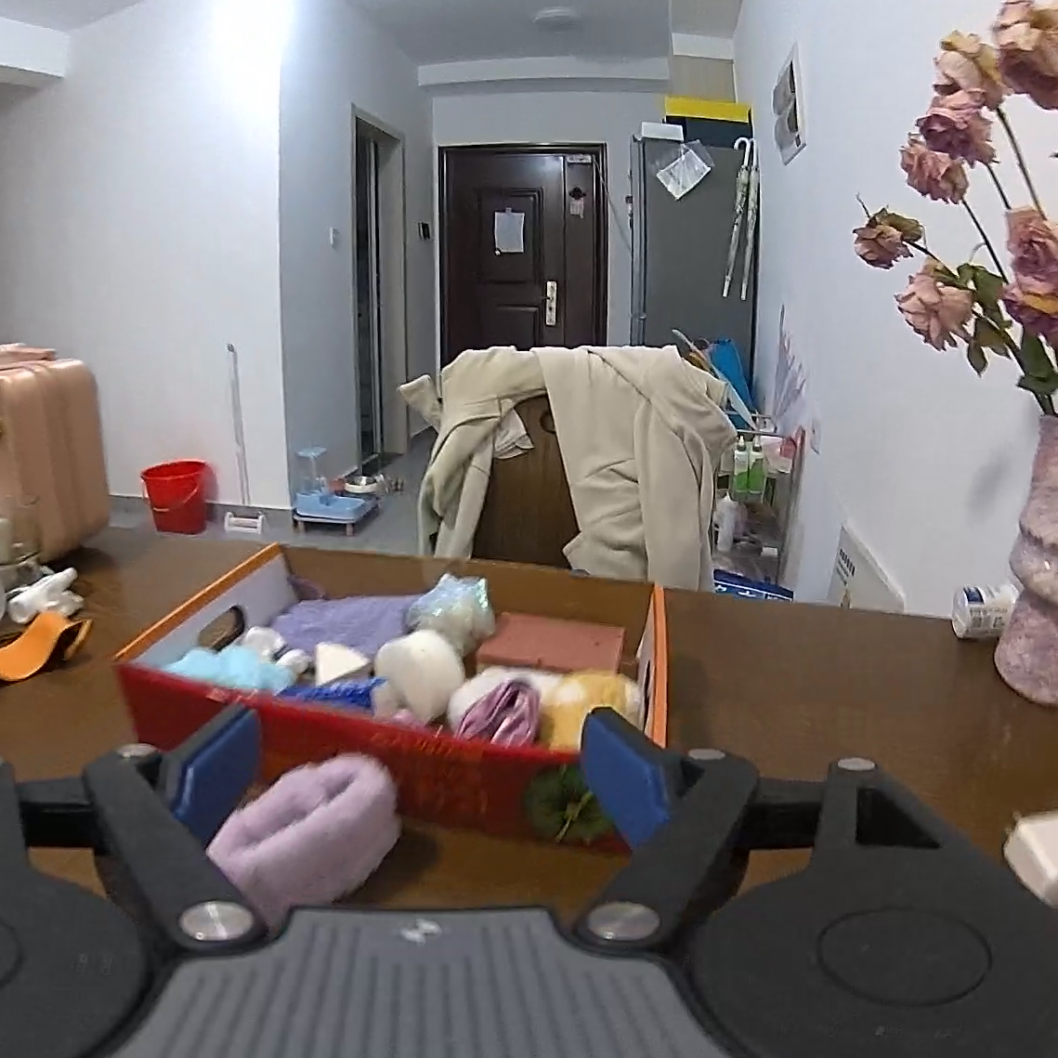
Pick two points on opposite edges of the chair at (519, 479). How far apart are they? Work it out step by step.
True span: about 14.0 cm
Opposite edges: (490, 473), (569, 490)
Span in pixels = sqrt((569 - 490)^2 + (490 - 473)^2) = 81 px
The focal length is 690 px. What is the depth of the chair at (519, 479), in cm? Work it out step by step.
Depth = focal length * true span / span in pixels = 690 * 14.0 / 81 = 119.3 cm
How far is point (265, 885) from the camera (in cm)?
27.7
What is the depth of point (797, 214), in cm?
174.1
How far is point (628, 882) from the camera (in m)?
0.064
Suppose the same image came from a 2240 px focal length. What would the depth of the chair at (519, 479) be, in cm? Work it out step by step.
Depth = focal length * true span / span in pixels = 2240 * 14.0 / 81 = 387.2 cm
